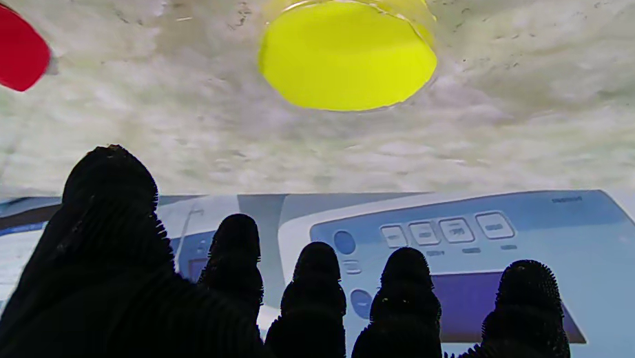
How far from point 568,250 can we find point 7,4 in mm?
466

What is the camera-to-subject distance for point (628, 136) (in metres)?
0.251

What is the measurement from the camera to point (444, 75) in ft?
0.679

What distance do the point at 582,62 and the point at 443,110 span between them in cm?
7.4

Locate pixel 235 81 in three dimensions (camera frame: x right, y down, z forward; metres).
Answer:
(-0.051, -0.060, 0.228)

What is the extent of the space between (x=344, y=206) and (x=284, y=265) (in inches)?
3.97

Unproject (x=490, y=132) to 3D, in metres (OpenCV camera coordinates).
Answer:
(0.118, -0.032, 0.261)

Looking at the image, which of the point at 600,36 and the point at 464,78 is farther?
the point at 464,78

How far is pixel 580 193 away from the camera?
0.388 meters

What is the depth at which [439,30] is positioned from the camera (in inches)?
6.89

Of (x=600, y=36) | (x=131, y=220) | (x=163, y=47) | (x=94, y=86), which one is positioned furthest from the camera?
(x=94, y=86)

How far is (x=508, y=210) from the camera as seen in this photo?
1.320 feet

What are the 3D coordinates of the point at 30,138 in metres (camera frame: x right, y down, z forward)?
(-0.279, -0.039, 0.349)

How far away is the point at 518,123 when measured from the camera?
24.6 cm

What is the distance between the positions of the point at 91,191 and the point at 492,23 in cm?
17.1

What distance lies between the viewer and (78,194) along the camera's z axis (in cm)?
7.4

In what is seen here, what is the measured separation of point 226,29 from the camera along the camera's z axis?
0.606ft

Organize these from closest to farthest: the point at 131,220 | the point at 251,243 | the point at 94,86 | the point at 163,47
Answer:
1. the point at 131,220
2. the point at 251,243
3. the point at 163,47
4. the point at 94,86

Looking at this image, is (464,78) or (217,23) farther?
(464,78)

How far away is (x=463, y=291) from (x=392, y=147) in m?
0.180

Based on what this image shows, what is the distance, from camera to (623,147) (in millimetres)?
263

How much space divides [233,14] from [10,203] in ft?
2.700

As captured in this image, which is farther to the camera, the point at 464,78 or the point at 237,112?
the point at 237,112
